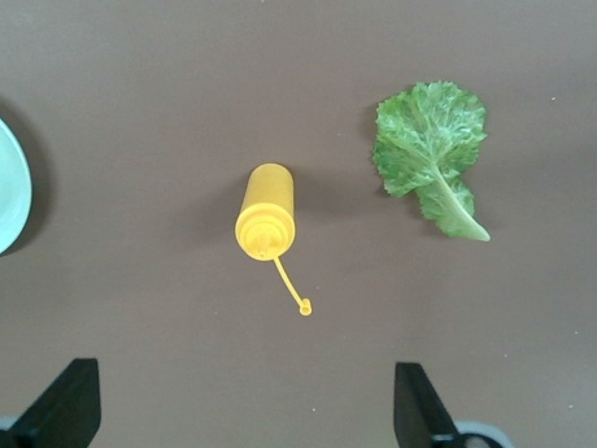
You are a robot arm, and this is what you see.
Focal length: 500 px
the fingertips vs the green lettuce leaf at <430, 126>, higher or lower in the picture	Lower.
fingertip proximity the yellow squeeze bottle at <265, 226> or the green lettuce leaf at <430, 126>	The yellow squeeze bottle.
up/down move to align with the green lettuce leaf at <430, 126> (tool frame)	Up 3.3 inches.
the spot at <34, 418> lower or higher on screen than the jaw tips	Lower.
